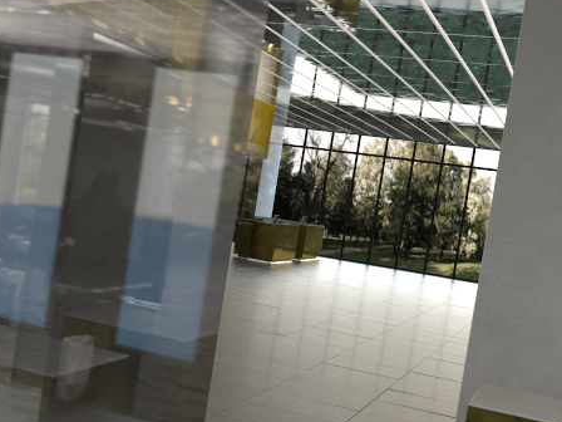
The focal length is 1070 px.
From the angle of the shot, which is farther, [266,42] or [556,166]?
[266,42]

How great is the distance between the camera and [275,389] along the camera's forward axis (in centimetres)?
1536

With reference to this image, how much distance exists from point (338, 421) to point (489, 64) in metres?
12.2

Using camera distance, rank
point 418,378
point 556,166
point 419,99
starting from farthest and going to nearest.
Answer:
point 419,99 → point 418,378 → point 556,166

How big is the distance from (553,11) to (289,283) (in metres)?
22.1

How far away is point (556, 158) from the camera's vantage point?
12793 millimetres

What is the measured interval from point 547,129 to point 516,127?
11.8 inches

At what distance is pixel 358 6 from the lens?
18.9 metres

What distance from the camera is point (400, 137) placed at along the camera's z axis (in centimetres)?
5153

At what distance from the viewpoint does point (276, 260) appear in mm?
43894

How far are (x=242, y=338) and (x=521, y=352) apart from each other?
7.81m

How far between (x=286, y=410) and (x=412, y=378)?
17.0ft

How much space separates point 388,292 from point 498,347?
24.7m

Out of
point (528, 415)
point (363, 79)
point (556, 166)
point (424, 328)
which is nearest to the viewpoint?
point (528, 415)

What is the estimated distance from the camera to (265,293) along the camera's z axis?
29588 millimetres

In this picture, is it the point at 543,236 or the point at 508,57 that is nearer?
the point at 543,236

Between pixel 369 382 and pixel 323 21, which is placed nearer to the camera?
pixel 369 382

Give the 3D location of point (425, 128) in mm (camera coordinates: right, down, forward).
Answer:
(5181, -3141, 44338)

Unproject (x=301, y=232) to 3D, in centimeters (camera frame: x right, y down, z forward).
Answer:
(71, 92, 4755)

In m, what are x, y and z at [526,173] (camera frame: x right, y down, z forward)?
(2.50, -0.40, 12.86)

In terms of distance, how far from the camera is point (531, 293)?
12818mm

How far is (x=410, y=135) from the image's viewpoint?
49032mm

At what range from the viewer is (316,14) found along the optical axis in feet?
65.6
